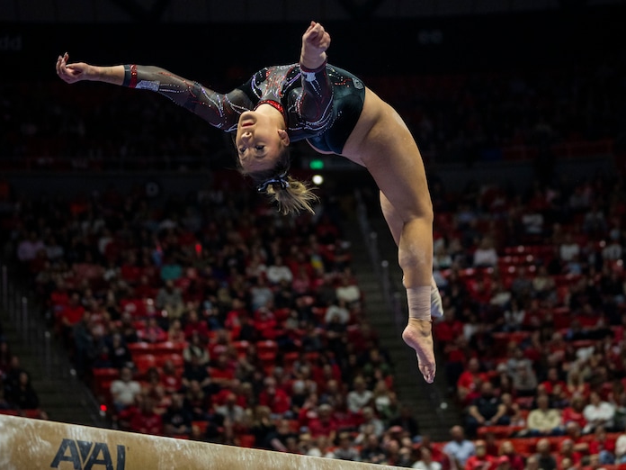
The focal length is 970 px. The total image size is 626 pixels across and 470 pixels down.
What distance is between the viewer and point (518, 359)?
1361cm

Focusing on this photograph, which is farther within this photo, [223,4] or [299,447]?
[223,4]

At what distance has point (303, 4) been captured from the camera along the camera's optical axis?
20.8m

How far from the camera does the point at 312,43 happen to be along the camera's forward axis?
15.3 ft

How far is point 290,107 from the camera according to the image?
17.1ft

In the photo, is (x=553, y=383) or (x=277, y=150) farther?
(x=553, y=383)

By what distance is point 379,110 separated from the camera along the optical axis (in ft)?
17.7

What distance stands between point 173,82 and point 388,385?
906 centimetres

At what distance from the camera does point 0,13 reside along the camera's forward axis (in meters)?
20.0

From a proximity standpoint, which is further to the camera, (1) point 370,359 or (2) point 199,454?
(1) point 370,359

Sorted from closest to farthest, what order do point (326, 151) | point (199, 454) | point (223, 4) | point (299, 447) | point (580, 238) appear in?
point (199, 454), point (326, 151), point (299, 447), point (580, 238), point (223, 4)

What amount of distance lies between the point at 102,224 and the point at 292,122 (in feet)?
40.0

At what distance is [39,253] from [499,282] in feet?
24.7

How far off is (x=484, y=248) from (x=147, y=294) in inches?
226

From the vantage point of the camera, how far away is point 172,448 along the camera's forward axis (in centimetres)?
455

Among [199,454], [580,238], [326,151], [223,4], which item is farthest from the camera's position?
[223,4]

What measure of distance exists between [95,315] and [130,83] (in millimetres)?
9241

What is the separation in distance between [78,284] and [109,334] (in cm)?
184

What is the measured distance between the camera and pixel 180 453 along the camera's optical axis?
4.59 metres

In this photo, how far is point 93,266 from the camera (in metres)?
15.8

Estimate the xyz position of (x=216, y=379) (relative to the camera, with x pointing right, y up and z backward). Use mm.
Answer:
(-1311, -1957, -13125)

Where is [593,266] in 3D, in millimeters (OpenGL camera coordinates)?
(4699, -535, -16234)

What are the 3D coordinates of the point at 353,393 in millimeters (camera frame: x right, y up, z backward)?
(549, -2131, -12992)
